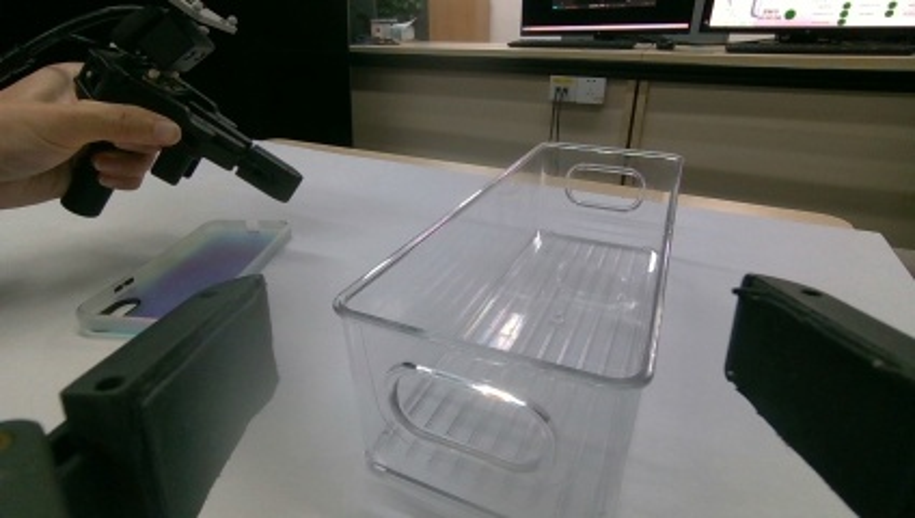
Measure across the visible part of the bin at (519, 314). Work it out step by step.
Real span ≈ 9.8 cm
Edges: (333, 302), (656, 345)
Span in pixels = √((656 - 333)² + (345 - 302)²) = 326 px
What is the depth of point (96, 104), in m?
0.26
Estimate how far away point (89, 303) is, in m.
0.27
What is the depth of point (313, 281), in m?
0.32
